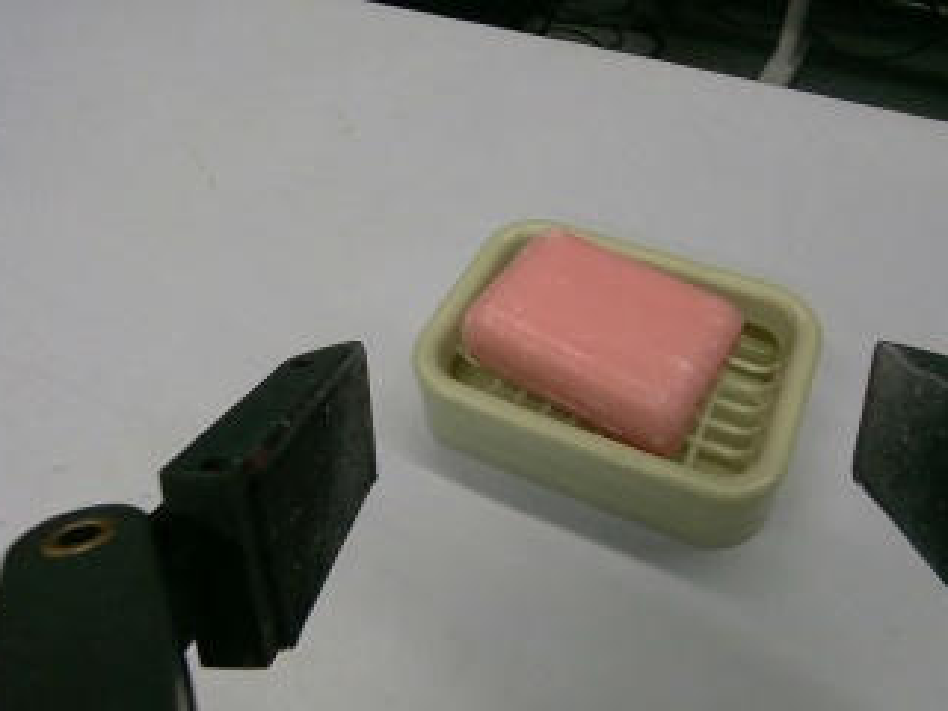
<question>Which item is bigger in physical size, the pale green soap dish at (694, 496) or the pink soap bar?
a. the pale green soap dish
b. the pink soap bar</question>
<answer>a</answer>
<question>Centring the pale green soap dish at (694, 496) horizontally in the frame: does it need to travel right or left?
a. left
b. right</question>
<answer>a</answer>
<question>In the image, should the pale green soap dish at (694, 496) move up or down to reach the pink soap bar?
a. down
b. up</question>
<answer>b</answer>
